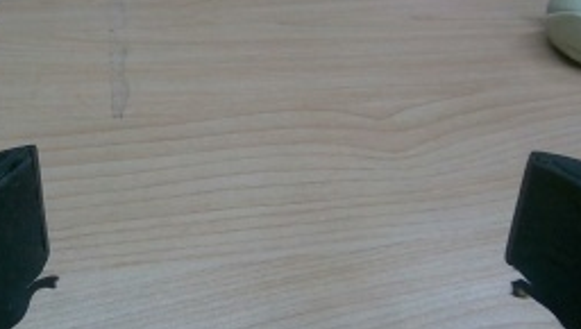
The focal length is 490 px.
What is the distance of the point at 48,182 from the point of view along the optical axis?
0.181 m

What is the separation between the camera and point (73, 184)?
18.2 cm

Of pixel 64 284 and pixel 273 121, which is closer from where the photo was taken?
pixel 64 284

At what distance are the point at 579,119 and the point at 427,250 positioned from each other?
0.429ft

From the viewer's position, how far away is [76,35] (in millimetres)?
279

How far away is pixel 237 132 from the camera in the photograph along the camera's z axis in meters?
0.218

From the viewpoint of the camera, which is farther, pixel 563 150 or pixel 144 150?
pixel 563 150

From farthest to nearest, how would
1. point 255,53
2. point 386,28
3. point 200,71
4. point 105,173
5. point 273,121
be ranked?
point 386,28 > point 255,53 > point 200,71 > point 273,121 > point 105,173

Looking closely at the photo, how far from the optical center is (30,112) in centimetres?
21.5

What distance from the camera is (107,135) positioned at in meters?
0.208

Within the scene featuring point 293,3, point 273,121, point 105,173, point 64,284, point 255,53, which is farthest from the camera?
point 293,3

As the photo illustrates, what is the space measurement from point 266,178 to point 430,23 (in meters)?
0.193

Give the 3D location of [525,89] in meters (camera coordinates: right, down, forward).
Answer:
(0.121, -0.039, 0.272)

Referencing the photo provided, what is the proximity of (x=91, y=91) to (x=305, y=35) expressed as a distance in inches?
5.31

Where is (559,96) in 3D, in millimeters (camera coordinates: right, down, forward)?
(137, -35, 269)

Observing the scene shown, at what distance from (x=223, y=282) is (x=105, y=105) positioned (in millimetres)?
116

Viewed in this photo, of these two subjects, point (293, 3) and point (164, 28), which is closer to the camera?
point (164, 28)

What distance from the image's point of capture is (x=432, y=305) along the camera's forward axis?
159 millimetres

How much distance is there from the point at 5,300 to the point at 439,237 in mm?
146

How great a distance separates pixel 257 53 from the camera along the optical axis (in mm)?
279

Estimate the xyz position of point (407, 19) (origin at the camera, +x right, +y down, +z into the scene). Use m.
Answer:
(0.076, -0.096, 0.335)

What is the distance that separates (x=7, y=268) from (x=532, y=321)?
14.8 centimetres

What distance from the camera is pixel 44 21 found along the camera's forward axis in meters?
0.290
